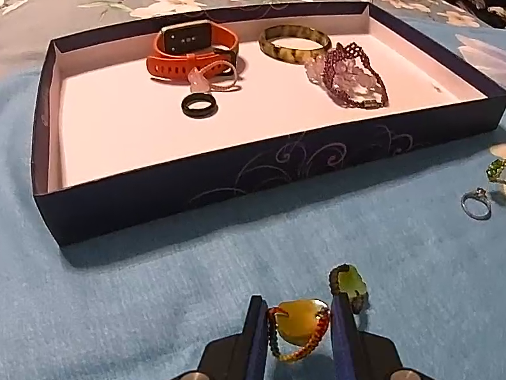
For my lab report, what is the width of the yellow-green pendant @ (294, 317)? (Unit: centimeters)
Approx. 1.5 cm.

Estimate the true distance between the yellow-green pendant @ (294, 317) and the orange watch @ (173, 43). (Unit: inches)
Approx. 9.7 in.

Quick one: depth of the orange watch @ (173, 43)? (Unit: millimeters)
Approx. 280 mm.

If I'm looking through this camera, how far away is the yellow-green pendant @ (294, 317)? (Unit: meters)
Approx. 0.121 m.

